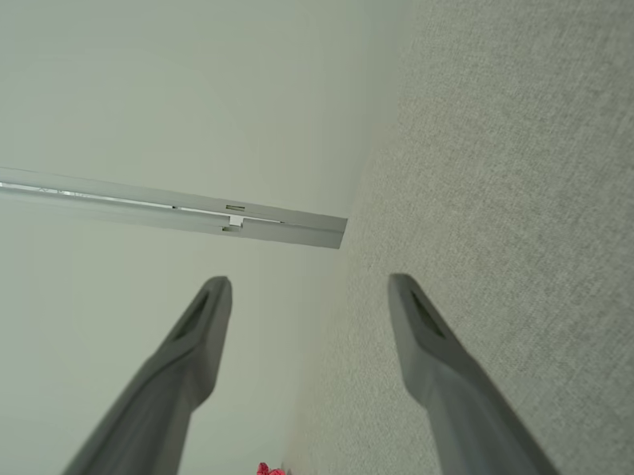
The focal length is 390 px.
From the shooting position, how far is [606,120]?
0.153m

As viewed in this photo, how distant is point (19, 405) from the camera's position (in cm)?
86.5

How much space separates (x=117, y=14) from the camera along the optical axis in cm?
58.3

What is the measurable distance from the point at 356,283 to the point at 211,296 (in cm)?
28.5

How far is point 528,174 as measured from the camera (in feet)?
0.612

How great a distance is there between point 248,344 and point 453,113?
2.562 feet

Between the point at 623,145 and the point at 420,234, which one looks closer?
the point at 623,145

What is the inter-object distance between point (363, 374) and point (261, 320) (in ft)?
1.950

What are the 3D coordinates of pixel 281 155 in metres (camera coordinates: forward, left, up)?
(0.724, 0.064, 0.149)

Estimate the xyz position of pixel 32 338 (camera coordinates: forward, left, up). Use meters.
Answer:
(0.793, 0.608, -0.217)

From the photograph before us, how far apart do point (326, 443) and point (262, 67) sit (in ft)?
1.838

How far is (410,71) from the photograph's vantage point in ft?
1.094

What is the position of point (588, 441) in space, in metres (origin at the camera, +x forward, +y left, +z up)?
(0.141, -0.098, -0.074)

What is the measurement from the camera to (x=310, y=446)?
1.469 ft

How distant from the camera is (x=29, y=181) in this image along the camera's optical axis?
0.668m

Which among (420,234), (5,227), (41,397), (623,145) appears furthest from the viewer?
(41,397)

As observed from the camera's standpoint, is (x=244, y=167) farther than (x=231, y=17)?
Yes

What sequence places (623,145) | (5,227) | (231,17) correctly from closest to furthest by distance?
(623,145) → (231,17) → (5,227)

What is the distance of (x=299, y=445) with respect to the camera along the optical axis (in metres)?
0.501

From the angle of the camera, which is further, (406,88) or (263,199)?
(263,199)

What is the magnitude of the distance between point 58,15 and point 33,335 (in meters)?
0.624

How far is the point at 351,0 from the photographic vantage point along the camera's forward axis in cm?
62.4

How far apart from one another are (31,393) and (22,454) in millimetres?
241
